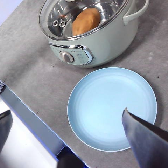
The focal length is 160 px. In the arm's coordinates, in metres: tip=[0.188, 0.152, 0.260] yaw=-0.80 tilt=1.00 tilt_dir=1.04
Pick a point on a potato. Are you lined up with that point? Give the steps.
Potato: at (86, 21)
Going straight down, the gripper lands at: (111, 158)
Gap right in the image ~ -0.003 m
Gap up in the image ~ 0.301 m
Image right, in the arm's axes = (cos(yaw), sin(yaw)) = (cos(-0.80), sin(-0.80)) = (0.697, -0.717)
Image up, in the arm's axes = (-sin(yaw), cos(yaw)) = (0.717, 0.697)
Move = gap right * image right + gap up * image up = -0.003 * (0.697, -0.717) + 0.301 * (0.717, 0.697) = (0.214, 0.212) m
Target = tip + move = (0.188, 0.152) + (0.214, 0.212) = (0.402, 0.364) m
Length of the move = sqrt(0.214**2 + 0.212**2) = 0.301 m
Lined up (within 0.02 m)? 0.301 >= 0.02, so no
